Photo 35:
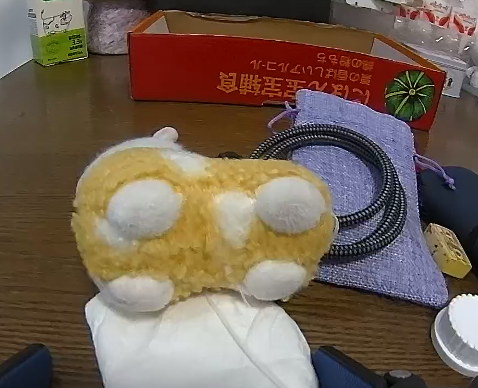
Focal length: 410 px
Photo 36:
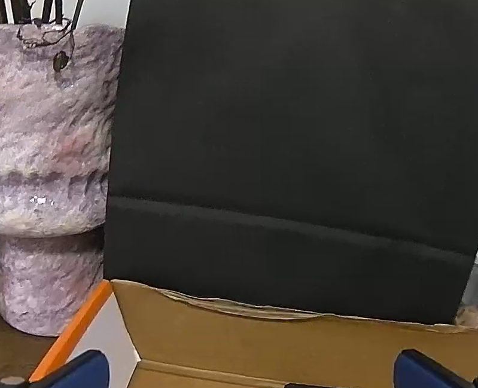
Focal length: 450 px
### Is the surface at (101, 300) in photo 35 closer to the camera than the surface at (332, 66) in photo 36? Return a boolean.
true

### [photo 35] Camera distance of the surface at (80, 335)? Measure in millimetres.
154 mm

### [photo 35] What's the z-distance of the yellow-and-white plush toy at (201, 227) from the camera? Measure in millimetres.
137 mm

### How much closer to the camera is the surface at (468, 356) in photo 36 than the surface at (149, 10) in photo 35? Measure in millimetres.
301 mm

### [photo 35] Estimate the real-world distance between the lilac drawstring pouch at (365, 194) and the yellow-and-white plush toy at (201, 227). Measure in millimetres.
108 mm

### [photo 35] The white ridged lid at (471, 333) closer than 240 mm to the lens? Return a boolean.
true

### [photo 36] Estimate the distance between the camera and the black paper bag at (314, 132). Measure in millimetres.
270 mm

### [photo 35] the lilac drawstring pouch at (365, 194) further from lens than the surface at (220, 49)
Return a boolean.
false

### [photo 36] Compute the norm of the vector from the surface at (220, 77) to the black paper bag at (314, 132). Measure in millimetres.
67 mm

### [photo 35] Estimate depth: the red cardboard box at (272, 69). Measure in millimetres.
384 mm

